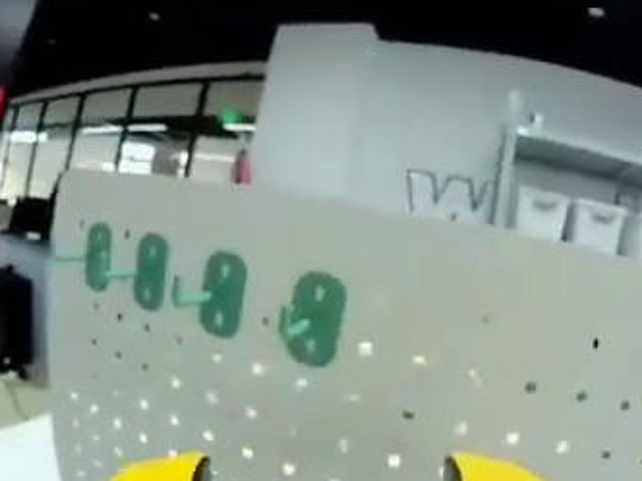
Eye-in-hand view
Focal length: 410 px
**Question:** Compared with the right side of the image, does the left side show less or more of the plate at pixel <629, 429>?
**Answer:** less

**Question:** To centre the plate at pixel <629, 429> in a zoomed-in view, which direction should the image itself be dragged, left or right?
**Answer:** left

